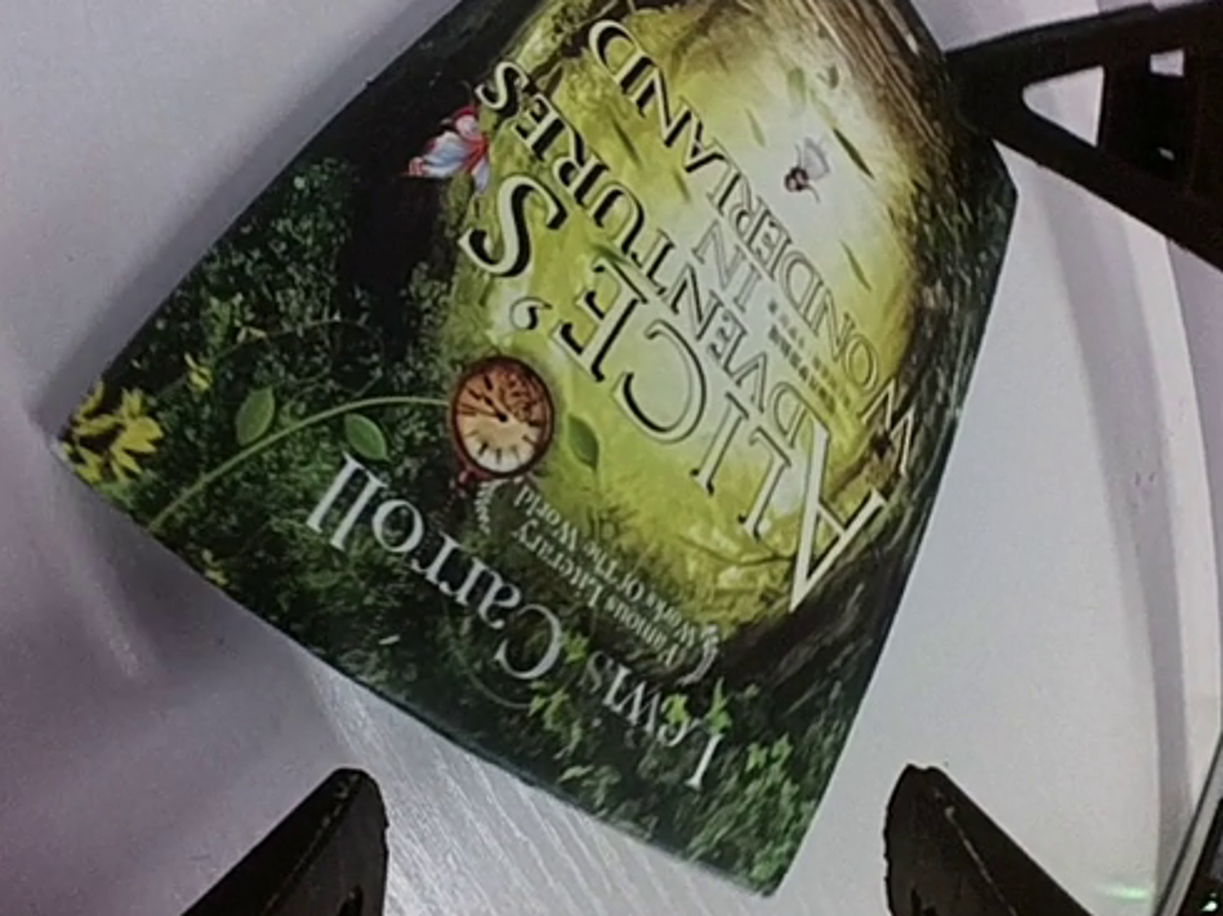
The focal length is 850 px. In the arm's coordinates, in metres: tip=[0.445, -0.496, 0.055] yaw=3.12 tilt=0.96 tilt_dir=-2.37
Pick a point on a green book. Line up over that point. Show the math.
Green book: at (550, 405)
Where the gripper would land: (510, 761)
Gap right in the image ≈ 0.005 m
Gap up in the image ≈ 0.052 m
Image right, in the arm's axes = (cos(yaw), sin(yaw)) = (cos(3.12), sin(3.12)) = (-1.000, 0.022)
Image up, in the arm's axes = (-sin(yaw), cos(yaw)) = (-0.022, -1.000)
Move = gap right · image right + gap up · image up = 0.005 · (-1.000, 0.022) + 0.052 · (-0.022, -1.000) = (-0.006, -0.052) m
Goal = tip + move = (0.445, -0.496) + (-0.006, -0.052) = (0.439, -0.548) m
Length of the move = √((-0.006)² + (-0.052)²) = 0.052 m
Lined up before moving (within 0.02 m)? 0.052 ≥ 0.02, so no
